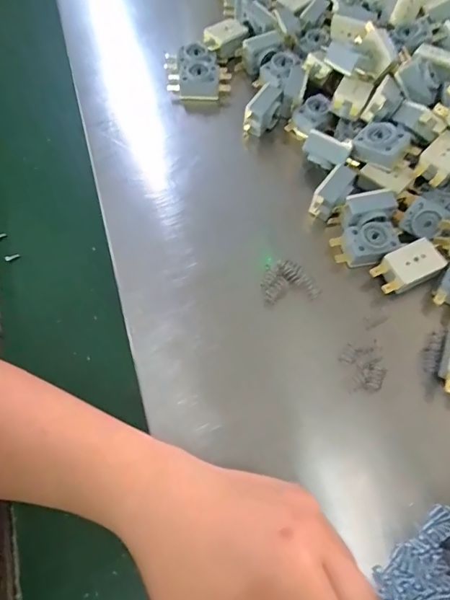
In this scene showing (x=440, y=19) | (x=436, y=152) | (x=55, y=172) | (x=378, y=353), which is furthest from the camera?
(x=55, y=172)

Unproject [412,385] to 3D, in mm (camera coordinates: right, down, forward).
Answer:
(131, 60, 294)

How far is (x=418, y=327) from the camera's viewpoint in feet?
1.027

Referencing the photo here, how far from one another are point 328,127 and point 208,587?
1.153 feet

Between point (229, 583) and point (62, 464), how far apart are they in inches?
4.06

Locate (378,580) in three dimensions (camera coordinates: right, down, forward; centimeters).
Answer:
(8.9, 16.1, 24.3)

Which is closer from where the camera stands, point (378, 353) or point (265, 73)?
point (378, 353)

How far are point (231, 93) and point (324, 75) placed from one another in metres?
0.088

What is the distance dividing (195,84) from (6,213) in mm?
356

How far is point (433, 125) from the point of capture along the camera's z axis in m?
0.323

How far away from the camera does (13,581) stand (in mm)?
261

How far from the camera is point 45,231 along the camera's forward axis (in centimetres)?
66.1

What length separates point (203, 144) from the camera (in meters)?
0.414

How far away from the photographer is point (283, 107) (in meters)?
0.380

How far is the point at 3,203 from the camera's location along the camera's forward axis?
57.7cm

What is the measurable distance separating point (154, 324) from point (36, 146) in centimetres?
35.7

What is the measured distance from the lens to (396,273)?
1.000ft

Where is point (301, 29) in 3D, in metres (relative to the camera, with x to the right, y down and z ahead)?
(0.075, -0.265, 0.413)

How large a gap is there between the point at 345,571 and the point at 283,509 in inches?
1.44

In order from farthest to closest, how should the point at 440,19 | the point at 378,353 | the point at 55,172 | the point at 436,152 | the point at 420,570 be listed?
the point at 55,172 > the point at 440,19 > the point at 436,152 > the point at 378,353 > the point at 420,570

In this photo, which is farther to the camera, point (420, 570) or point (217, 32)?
point (217, 32)

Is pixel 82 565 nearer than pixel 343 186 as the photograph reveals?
Yes

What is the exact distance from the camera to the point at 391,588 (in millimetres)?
240
